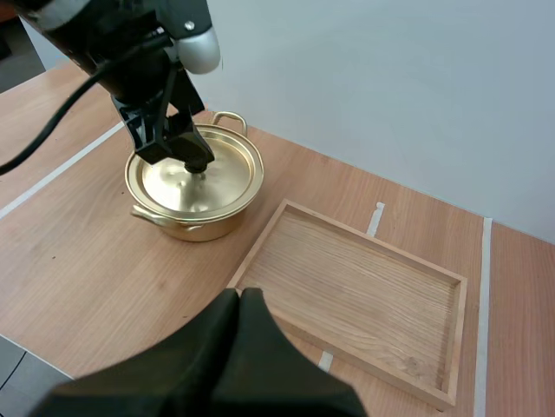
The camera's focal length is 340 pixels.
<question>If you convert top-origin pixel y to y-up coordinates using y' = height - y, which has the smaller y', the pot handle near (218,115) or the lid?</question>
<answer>the lid</answer>
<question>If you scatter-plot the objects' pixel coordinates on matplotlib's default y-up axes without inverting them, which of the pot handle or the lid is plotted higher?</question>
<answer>the lid</answer>
